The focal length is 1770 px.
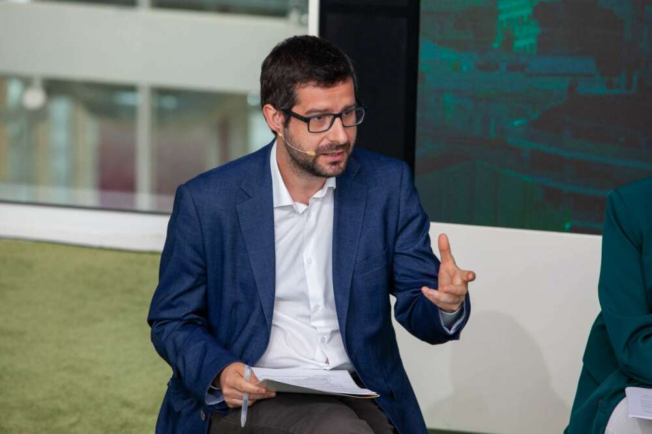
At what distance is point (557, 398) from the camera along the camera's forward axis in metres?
6.46

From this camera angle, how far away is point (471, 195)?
6.41 metres

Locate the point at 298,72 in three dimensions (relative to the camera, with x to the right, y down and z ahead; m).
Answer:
(-0.07, -0.36, 4.36)

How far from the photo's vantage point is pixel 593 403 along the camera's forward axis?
434 centimetres

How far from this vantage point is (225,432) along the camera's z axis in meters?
4.15

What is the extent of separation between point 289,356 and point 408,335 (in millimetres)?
2202

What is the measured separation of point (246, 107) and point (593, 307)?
20.2 feet

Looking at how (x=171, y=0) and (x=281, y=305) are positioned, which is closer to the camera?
(x=281, y=305)

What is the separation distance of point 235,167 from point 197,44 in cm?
718

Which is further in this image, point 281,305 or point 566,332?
point 566,332

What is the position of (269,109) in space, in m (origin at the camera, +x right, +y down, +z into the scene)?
(-0.15, -0.28, 4.59)

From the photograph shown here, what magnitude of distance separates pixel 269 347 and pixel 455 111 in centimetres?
213

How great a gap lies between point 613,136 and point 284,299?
6.90 ft

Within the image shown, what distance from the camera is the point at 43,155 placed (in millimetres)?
12766

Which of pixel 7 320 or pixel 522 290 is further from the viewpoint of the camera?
pixel 7 320

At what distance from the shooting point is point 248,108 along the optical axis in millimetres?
12211

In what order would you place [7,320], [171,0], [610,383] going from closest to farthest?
[610,383], [7,320], [171,0]

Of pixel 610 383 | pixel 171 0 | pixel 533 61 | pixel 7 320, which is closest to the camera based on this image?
pixel 610 383

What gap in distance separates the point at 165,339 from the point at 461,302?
0.71 metres

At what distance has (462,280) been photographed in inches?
156

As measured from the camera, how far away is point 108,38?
460 inches

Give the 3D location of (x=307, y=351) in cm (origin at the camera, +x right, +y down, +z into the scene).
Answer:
(-5, 34, 443)

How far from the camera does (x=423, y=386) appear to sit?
260 inches
